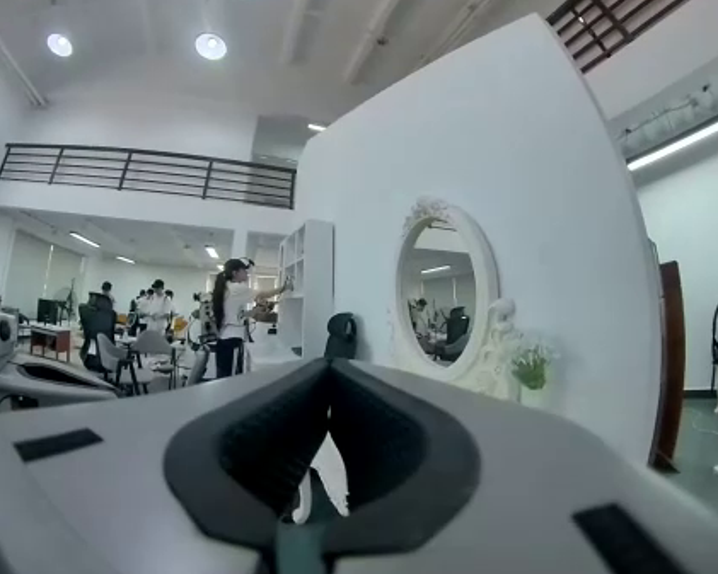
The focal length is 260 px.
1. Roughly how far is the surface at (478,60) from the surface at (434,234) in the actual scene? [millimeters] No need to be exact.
Around 727mm.
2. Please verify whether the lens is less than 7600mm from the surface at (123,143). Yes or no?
yes
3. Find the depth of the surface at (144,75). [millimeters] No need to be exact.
It's 3044mm away.
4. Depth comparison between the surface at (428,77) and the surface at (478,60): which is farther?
My answer is the surface at (428,77).
